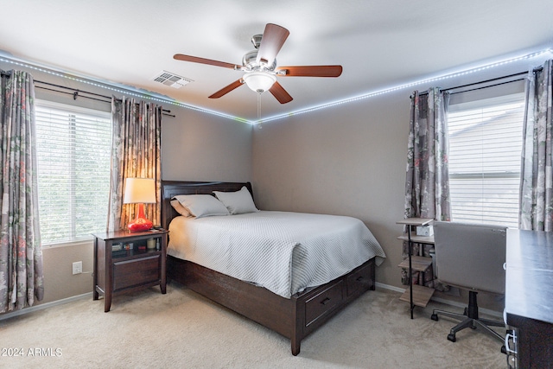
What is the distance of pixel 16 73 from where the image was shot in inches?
97.1

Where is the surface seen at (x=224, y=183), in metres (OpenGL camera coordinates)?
(-0.86, 0.01, -4.34)

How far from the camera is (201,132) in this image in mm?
4160

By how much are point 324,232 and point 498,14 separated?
2.09 m

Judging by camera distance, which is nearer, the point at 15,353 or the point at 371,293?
the point at 15,353

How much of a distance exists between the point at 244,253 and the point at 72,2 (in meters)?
2.22

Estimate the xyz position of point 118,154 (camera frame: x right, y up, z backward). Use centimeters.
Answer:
(-189, 36, -315)

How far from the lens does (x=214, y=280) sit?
8.88ft

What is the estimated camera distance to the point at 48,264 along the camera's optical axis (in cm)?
275

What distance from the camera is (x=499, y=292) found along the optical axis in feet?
6.44

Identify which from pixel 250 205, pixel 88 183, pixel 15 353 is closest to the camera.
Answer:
pixel 15 353

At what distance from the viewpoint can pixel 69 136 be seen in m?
2.91

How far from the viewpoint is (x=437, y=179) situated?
9.29 feet

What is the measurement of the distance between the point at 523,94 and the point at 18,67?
4.92 meters

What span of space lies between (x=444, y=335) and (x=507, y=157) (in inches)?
71.8

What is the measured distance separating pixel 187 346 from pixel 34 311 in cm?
179

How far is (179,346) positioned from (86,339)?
0.80 m

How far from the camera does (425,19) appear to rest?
1.93 meters

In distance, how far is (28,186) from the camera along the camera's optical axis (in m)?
2.50

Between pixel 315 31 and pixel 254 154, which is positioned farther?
pixel 254 154

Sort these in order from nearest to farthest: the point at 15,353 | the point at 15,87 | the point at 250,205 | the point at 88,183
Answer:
the point at 15,353, the point at 15,87, the point at 88,183, the point at 250,205

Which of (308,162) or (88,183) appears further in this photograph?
(308,162)

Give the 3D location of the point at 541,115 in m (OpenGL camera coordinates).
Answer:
(2.36, 0.61, -2.34)
